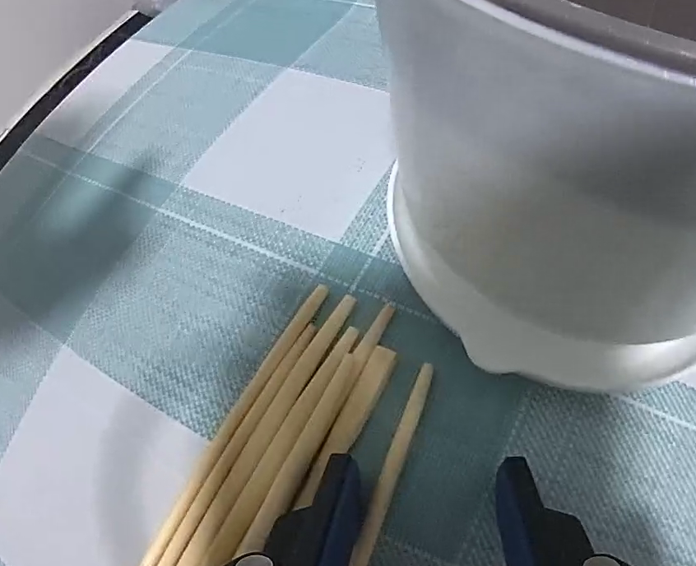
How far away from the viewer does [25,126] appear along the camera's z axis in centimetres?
87.5

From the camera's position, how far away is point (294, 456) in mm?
125

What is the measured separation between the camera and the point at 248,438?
0.130 m

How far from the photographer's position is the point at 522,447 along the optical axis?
0.120 metres

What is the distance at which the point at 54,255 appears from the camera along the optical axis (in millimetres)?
176

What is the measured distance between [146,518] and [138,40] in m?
0.245

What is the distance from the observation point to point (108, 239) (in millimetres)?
175

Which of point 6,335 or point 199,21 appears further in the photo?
point 199,21

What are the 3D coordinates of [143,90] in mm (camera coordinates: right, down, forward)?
(-102, -94, 221)

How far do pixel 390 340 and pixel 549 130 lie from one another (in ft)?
0.294

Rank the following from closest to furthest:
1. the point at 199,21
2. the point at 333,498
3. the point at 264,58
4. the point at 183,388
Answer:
the point at 333,498 → the point at 183,388 → the point at 264,58 → the point at 199,21

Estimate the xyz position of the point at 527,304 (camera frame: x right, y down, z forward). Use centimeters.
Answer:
(3.7, 0.4, 9.9)

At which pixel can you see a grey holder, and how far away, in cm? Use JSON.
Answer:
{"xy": [647, 98], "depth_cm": 4.7}

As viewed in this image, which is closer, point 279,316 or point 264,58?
point 279,316

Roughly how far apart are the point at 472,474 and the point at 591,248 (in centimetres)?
7.1

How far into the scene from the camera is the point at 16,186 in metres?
0.202

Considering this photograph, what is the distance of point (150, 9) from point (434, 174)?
1146 mm

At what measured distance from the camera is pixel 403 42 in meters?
0.071
